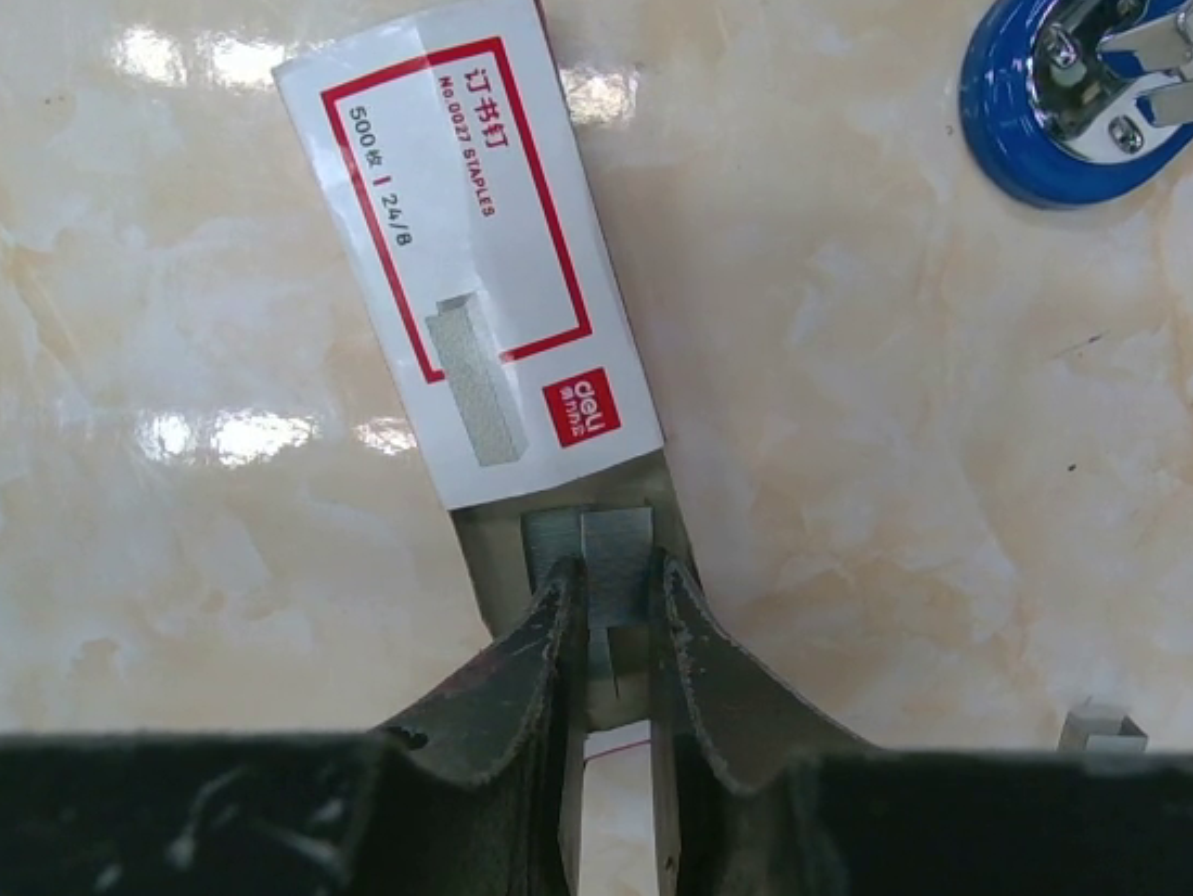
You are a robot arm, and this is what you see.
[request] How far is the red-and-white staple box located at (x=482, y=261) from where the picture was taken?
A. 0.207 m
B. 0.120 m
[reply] B. 0.120 m
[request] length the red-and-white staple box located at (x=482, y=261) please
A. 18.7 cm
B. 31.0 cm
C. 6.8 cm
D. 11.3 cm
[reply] C. 6.8 cm
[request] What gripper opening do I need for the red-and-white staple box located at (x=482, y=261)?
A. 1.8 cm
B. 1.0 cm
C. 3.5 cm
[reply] C. 3.5 cm
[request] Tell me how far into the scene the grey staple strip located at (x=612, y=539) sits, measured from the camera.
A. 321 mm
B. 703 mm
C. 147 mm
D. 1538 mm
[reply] C. 147 mm
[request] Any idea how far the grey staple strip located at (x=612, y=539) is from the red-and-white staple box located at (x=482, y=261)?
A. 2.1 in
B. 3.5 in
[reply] A. 2.1 in
